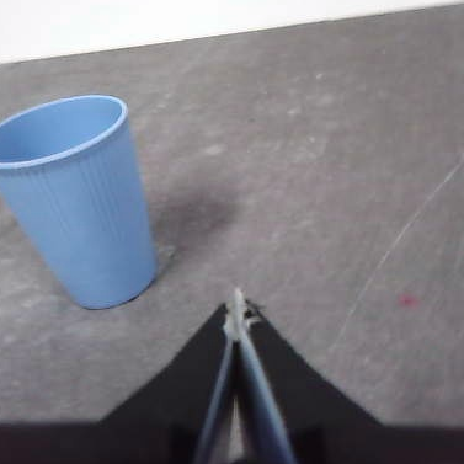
the cup near 59,161 offset from gripper (L/R) (centimeters) = left: 8.4
